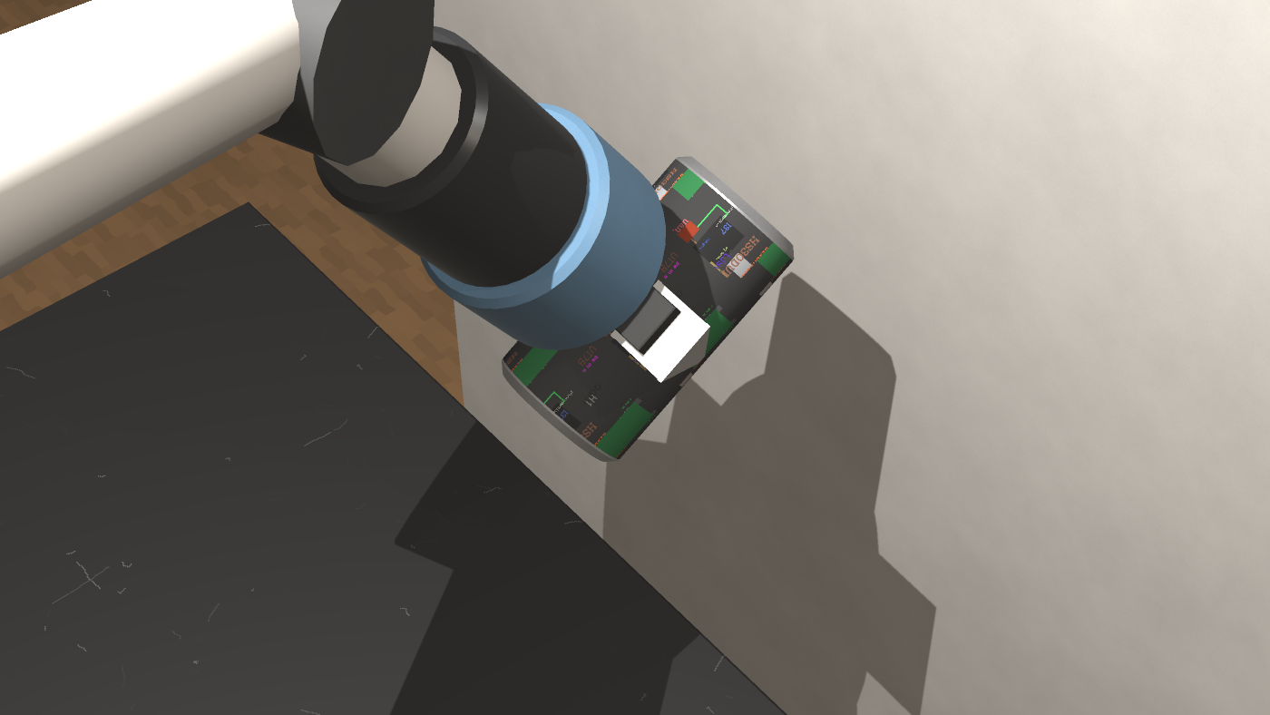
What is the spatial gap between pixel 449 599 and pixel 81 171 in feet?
1.70

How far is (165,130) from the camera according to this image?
1.695 ft

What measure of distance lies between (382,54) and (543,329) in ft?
0.57

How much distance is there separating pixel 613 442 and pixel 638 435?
0.66 inches

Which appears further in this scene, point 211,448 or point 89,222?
point 211,448

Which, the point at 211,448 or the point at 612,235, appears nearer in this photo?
the point at 612,235

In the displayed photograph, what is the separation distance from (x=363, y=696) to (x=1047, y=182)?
388 mm

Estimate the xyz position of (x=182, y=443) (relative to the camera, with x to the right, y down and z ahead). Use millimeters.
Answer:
(-232, 44, 1038)

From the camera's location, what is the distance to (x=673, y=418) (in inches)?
46.90

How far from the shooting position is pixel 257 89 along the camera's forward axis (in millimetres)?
563

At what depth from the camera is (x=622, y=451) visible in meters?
0.86

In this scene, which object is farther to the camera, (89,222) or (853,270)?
(853,270)

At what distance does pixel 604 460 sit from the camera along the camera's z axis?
85.5 cm

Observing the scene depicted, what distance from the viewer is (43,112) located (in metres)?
0.47

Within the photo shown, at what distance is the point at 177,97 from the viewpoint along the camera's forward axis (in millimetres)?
522

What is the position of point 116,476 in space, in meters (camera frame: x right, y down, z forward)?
(-0.262, 0.060, 1.023)

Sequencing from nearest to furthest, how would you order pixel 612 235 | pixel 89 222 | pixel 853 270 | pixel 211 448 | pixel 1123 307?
pixel 89 222, pixel 612 235, pixel 1123 307, pixel 853 270, pixel 211 448

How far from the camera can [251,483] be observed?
1.02m

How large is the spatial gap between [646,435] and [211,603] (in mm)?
343

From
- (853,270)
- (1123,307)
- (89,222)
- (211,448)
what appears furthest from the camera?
(211,448)

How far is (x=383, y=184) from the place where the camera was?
0.68m

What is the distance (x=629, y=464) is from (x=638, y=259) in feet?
1.70

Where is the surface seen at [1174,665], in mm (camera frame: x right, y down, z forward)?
(244, 140, 916)
